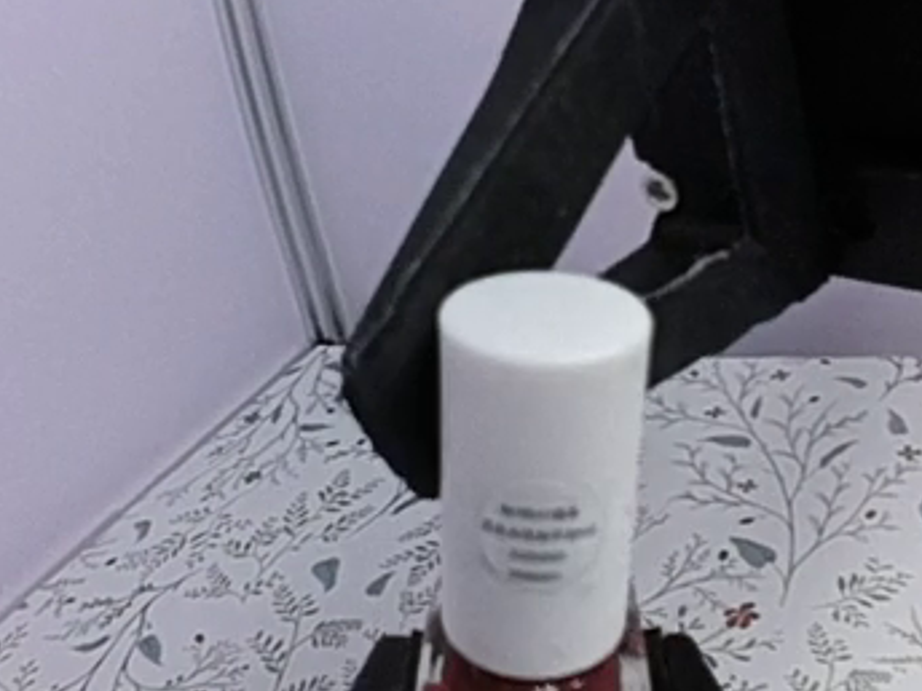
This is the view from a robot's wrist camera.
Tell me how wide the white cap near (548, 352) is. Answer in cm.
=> Roughly 1.4cm
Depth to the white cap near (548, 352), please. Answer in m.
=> Roughly 0.060m
